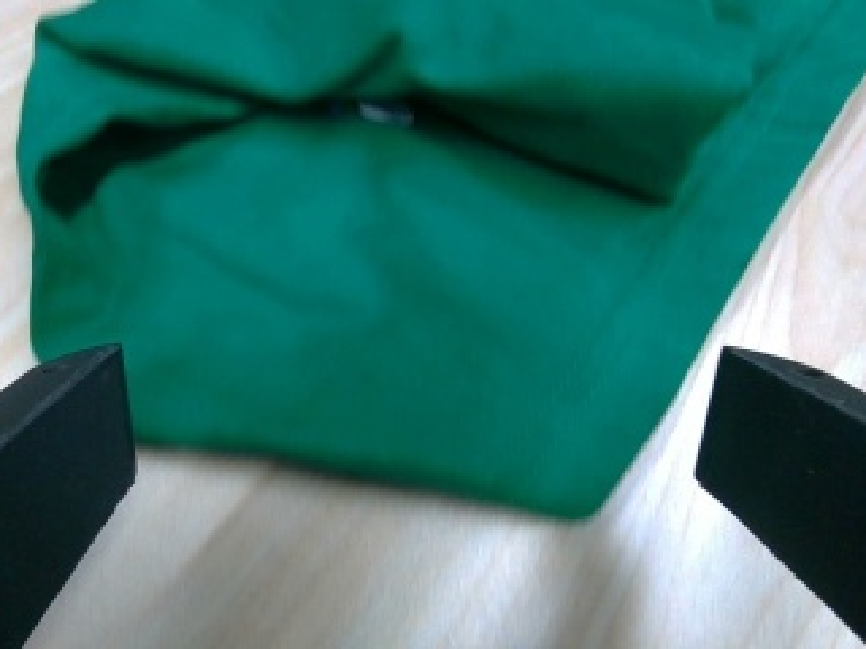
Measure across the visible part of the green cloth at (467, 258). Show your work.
Actual span ≈ 16.6 cm
Opposite edges: (36, 258), (748, 258)
Span in the image = 748 − 36 = 712 px
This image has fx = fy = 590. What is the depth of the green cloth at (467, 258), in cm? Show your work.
Distance from the camera = focal length × actual span / span in the image = 590 × 16.6 / 712 = 13.8 cm
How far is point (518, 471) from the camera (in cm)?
11.5
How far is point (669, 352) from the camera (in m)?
0.130
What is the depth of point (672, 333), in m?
0.132
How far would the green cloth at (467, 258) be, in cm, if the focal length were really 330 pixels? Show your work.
Distance from the camera = focal length × actual span / span in the image = 330 × 16.6 / 712 = 7.7 cm
